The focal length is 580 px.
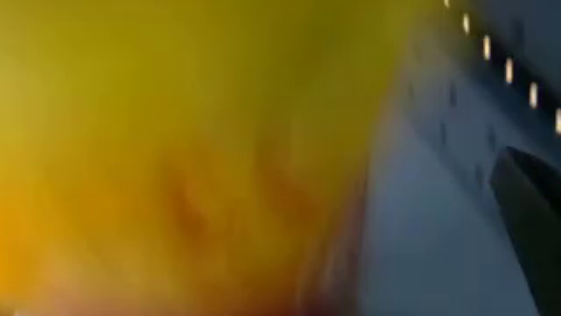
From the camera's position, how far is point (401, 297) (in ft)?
0.78

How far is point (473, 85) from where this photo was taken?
23.3 cm

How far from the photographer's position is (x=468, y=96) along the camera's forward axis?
23.6 centimetres

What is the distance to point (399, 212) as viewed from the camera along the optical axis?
0.26 m
